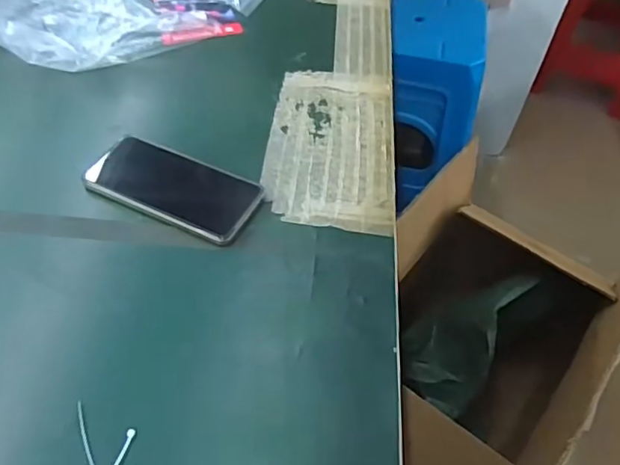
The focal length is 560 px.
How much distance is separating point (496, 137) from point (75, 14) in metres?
1.249

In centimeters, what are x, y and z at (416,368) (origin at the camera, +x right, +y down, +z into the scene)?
(21.1, 27.1, 111.8)

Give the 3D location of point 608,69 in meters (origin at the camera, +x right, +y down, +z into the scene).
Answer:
(0.922, -0.505, 1.738)

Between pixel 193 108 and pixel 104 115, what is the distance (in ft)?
0.325

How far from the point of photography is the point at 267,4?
2.422 feet

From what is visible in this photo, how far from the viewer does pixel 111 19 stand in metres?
0.644

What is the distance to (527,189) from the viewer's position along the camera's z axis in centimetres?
167.6

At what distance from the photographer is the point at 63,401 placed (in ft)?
2.409

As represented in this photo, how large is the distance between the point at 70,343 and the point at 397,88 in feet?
2.450

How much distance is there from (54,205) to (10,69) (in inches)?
7.86

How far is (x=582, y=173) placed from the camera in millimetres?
1703

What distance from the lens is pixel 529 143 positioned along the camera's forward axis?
1666mm

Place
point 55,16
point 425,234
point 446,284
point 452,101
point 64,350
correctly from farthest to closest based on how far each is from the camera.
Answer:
point 446,284, point 452,101, point 425,234, point 64,350, point 55,16

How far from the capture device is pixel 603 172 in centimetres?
170.1

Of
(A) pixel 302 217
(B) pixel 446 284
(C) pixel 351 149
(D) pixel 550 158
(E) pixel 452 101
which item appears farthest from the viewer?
(D) pixel 550 158

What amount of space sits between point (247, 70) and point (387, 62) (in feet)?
0.552

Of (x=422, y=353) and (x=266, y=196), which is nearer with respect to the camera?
(x=266, y=196)

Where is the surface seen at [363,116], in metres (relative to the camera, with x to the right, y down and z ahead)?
(0.058, -0.127, 0.614)

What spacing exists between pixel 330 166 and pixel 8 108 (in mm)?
353

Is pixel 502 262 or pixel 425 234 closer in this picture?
pixel 425 234

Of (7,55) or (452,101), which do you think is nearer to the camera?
(7,55)

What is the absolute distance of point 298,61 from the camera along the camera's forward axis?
674 millimetres

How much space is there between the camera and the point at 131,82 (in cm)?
65.8
